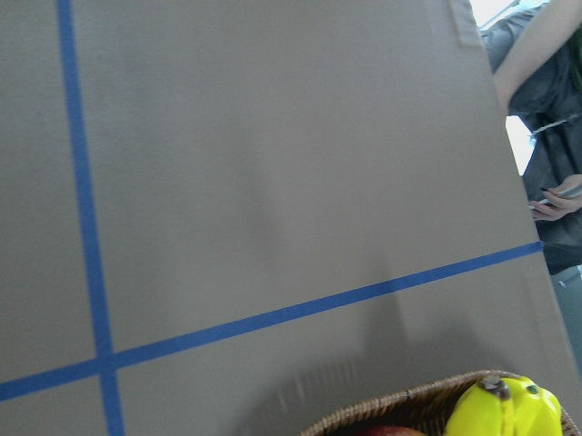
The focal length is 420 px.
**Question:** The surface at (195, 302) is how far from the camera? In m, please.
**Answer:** 0.291 meters

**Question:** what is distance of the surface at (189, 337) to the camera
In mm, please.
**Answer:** 284 millimeters

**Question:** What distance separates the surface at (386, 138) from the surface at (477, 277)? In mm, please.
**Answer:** 163 millimeters

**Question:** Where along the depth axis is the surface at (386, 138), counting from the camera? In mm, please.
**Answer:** 404 millimeters

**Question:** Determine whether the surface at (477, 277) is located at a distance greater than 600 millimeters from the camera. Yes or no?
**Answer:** no

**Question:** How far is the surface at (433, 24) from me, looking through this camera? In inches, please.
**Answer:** 18.7 inches

